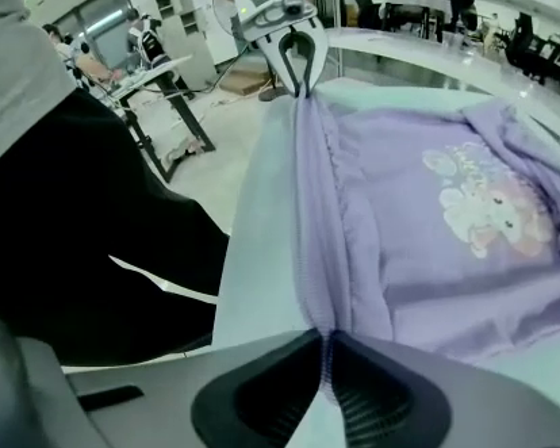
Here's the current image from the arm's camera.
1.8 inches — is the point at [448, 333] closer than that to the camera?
no
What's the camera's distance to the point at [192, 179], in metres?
1.629
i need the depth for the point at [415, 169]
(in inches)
8.3
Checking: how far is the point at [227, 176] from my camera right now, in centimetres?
151.3
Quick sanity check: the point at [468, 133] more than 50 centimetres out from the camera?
no
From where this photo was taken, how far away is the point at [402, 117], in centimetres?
27.2
